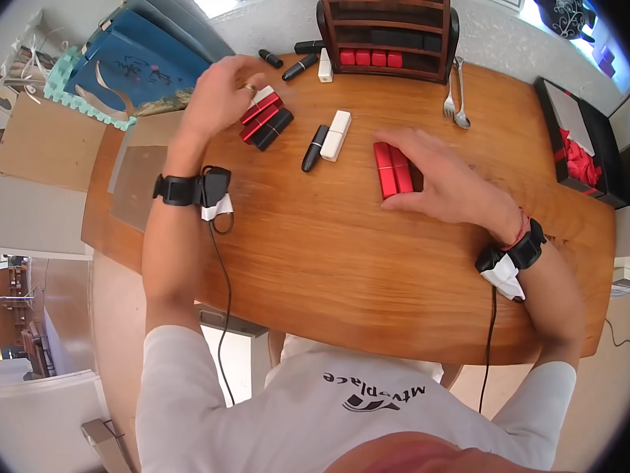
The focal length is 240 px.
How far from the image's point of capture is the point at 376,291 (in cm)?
30.0

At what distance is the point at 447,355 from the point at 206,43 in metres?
0.649

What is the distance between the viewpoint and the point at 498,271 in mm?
218

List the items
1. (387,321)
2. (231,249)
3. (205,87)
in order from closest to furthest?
(205,87) < (387,321) < (231,249)

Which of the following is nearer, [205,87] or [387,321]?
[205,87]

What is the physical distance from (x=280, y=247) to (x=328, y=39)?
31.3 cm

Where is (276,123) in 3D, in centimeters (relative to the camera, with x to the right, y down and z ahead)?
(-5.9, -17.6, 34.3)

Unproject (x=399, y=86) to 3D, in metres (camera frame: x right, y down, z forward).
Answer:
(0.140, -0.241, 0.318)

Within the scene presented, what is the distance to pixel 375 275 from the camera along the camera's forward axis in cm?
30.4

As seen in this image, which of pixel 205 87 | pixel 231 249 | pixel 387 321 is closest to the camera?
pixel 205 87

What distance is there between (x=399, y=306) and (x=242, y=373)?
1.582ft

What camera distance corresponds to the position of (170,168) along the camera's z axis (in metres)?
0.237

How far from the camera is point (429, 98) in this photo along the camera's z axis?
0.990 ft

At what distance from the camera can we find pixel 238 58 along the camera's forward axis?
0.242 m

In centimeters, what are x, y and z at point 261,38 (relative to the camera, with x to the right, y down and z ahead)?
(-9.5, -38.3, 34.2)

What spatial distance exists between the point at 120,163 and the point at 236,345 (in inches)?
21.95

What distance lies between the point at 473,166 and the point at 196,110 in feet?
1.209

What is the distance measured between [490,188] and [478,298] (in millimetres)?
149

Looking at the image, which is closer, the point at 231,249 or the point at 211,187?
the point at 211,187

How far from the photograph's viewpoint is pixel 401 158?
291mm

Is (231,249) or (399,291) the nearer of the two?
(399,291)

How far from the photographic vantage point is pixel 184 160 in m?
0.234

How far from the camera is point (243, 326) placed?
638 mm
